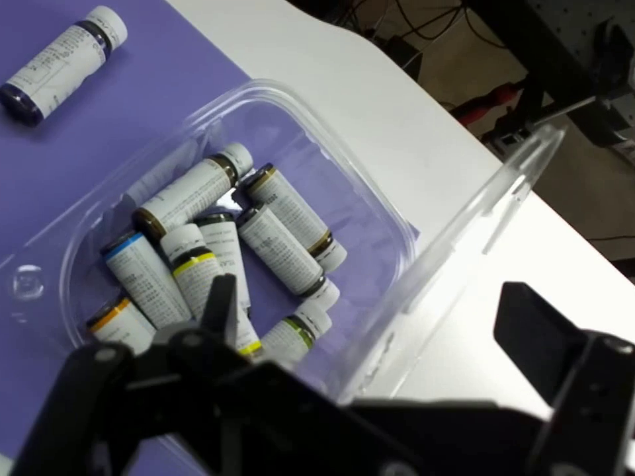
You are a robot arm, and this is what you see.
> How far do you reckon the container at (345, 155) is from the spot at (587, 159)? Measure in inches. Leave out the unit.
77.4
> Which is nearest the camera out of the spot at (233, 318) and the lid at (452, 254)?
spot at (233, 318)
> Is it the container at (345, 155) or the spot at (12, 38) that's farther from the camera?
container at (345, 155)
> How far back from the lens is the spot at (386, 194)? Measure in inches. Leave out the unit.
14.8
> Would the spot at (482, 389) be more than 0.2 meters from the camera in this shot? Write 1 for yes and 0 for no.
1
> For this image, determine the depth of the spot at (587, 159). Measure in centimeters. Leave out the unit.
201.1
